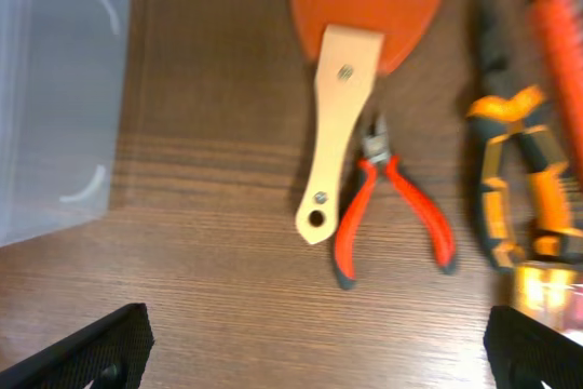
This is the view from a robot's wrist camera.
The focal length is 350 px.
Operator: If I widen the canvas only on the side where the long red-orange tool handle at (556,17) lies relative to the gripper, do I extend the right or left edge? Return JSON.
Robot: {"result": "right"}
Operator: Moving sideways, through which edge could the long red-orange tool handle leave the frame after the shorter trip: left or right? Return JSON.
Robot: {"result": "right"}
